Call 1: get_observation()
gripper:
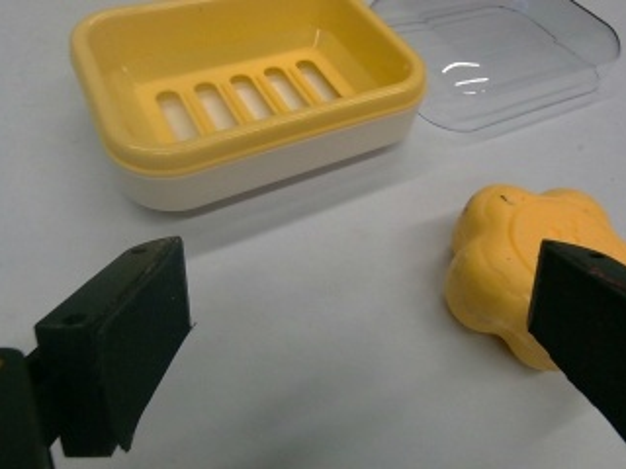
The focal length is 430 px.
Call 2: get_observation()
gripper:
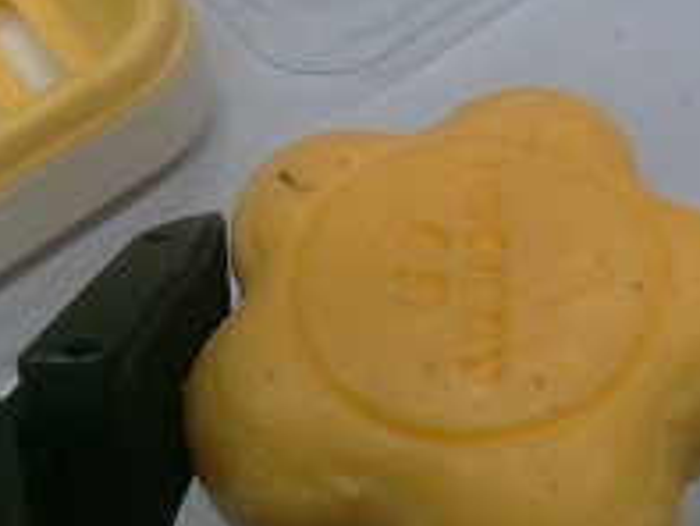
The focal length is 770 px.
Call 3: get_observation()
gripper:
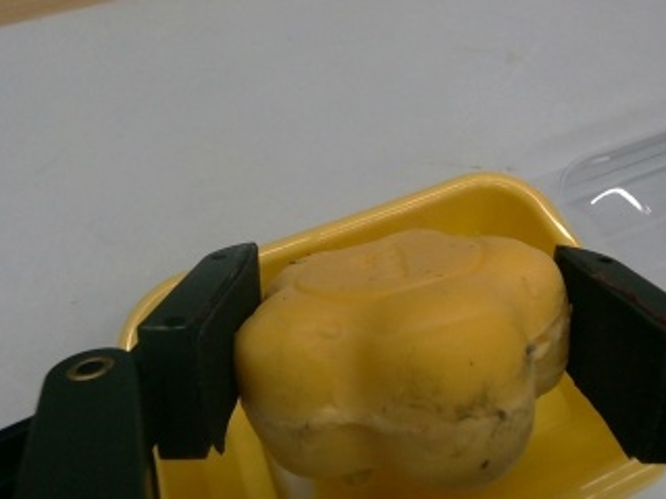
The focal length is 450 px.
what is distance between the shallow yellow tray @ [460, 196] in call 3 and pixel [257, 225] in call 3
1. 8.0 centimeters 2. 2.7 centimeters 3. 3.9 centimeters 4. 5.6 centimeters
1
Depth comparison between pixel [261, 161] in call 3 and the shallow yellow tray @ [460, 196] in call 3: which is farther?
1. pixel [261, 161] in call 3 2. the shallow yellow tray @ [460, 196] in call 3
1
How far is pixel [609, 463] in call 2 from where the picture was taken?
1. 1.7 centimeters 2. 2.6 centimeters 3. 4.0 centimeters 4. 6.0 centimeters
4
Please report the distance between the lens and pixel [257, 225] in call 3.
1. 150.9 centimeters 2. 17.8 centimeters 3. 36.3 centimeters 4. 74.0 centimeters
2
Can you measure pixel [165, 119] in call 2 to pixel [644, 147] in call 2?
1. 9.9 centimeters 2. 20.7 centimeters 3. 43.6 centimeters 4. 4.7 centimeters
1
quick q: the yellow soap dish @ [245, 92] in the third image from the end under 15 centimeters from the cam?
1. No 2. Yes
1
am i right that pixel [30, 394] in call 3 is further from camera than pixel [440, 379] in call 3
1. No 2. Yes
2
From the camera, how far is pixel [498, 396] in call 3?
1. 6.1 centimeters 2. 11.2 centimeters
1
